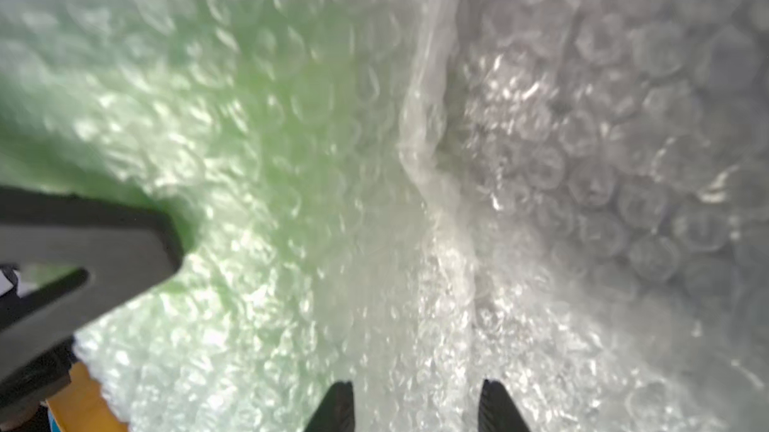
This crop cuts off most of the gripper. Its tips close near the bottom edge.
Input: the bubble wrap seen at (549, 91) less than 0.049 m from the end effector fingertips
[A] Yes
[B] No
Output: B
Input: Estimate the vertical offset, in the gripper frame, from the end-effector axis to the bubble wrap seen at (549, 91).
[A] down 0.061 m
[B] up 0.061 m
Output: B
